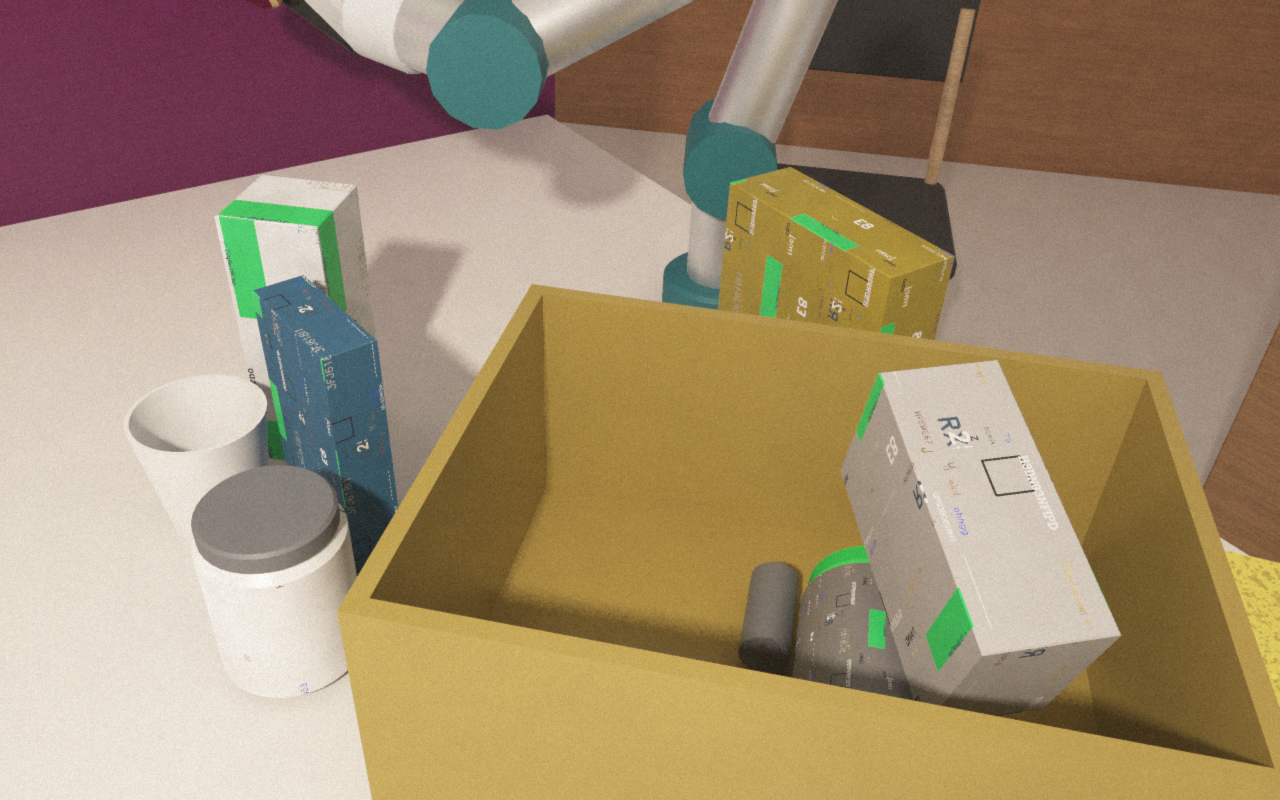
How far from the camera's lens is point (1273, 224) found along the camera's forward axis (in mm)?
3224

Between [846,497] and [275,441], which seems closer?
[846,497]

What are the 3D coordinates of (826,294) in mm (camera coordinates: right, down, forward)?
(129, -73, 728)

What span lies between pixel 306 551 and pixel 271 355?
163mm

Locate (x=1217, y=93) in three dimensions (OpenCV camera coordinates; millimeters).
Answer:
(1786, -948, 3258)

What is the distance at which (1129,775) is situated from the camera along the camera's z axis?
1.375 feet

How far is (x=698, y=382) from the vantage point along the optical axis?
0.71 metres

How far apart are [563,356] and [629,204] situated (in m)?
0.52

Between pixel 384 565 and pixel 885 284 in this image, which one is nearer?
pixel 384 565

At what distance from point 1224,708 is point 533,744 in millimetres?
310

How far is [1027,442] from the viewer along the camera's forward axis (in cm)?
52.1

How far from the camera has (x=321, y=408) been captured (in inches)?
25.11

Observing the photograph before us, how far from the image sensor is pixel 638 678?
446 mm

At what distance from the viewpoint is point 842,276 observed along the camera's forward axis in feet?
2.33

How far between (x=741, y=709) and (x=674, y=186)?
2.94m

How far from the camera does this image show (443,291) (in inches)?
40.39

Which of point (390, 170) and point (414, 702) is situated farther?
point (390, 170)
